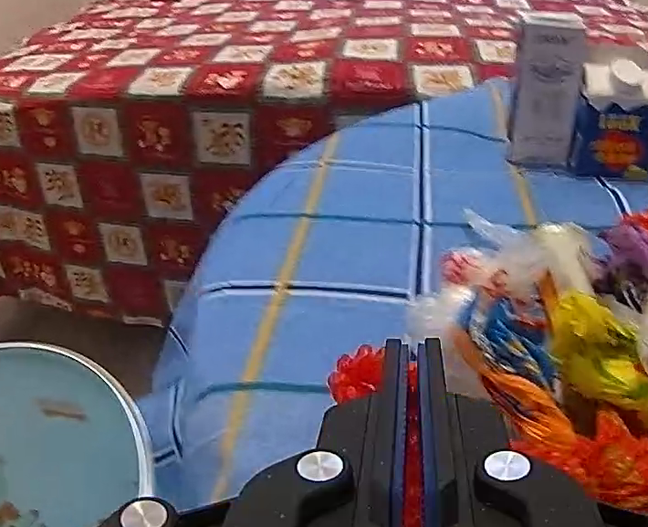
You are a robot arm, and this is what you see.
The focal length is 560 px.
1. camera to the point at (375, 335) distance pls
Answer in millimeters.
302 millimeters.
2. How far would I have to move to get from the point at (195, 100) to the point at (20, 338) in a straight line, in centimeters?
Estimated: 81.9 centimeters.
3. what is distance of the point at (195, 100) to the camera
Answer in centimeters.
72.4 centimeters or so.
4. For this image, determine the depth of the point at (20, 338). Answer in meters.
1.186 meters from the camera.
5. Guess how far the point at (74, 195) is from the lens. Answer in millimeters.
Maybe 849 millimeters.
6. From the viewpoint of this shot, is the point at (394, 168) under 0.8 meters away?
Yes.
